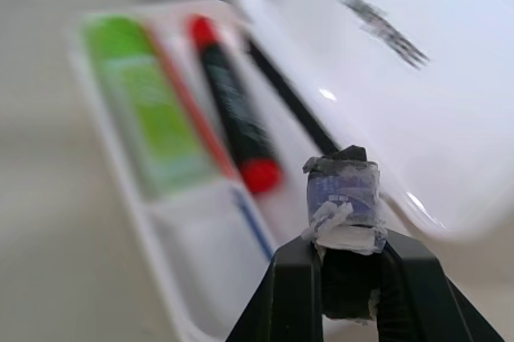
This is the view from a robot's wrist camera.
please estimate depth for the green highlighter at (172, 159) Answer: About 18.0 centimeters from the camera.
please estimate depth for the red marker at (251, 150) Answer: About 18.3 centimeters from the camera.
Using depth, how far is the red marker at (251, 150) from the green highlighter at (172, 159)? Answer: Somewhere around 3.3 centimeters.
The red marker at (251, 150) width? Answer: Something like 1.5 centimeters.
